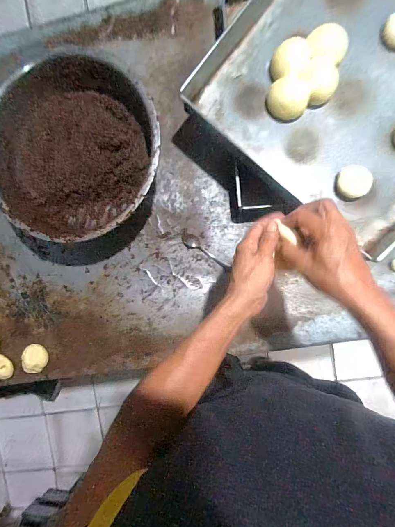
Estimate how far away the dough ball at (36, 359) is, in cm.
68.2
